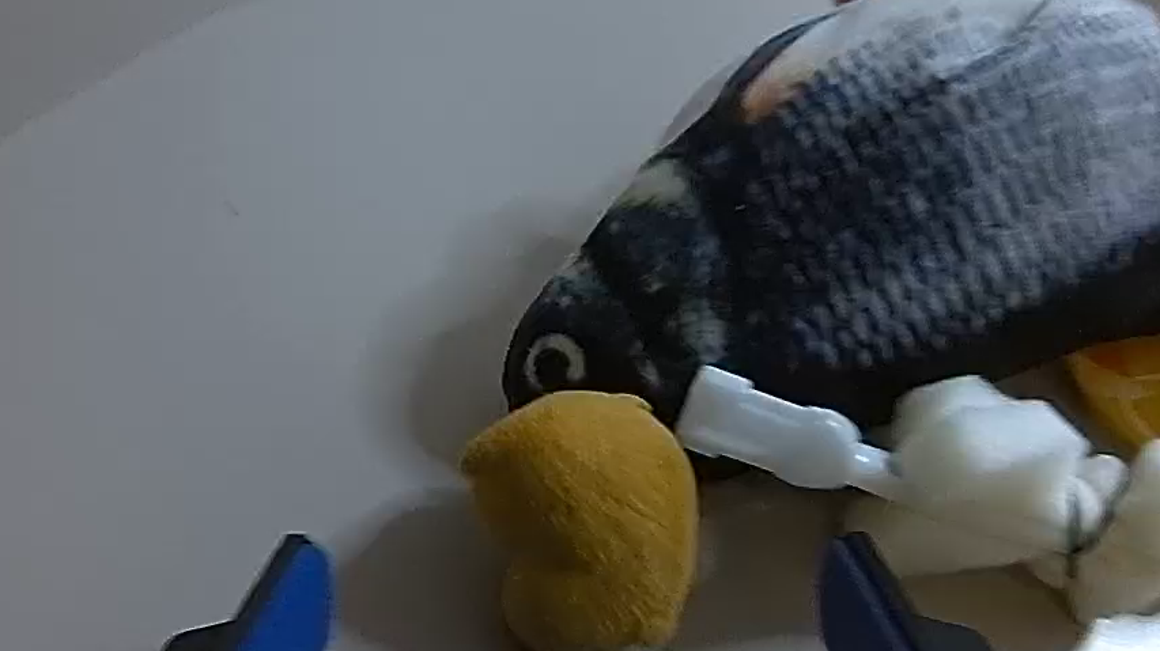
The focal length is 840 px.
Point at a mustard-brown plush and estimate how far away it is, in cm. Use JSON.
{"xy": [578, 481], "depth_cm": 12.5}
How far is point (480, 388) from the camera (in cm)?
18.1
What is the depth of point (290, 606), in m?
0.099
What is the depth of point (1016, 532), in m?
0.139
